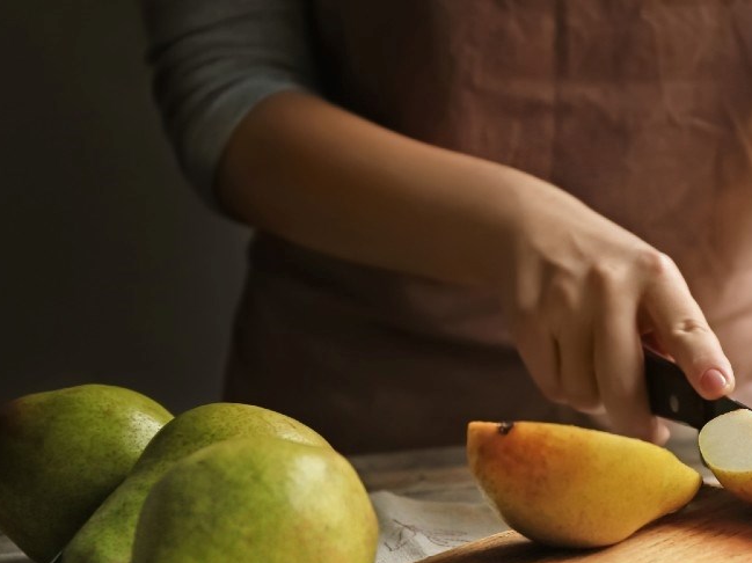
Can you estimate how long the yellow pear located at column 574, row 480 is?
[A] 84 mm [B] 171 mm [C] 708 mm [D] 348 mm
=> [A] 84 mm
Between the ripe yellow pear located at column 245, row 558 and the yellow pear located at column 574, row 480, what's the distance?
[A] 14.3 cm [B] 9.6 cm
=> [A] 14.3 cm
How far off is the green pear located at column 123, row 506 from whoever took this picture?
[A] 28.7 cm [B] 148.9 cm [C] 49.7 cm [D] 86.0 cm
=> [D] 86.0 cm
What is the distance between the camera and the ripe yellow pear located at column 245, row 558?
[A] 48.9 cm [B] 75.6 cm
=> [B] 75.6 cm
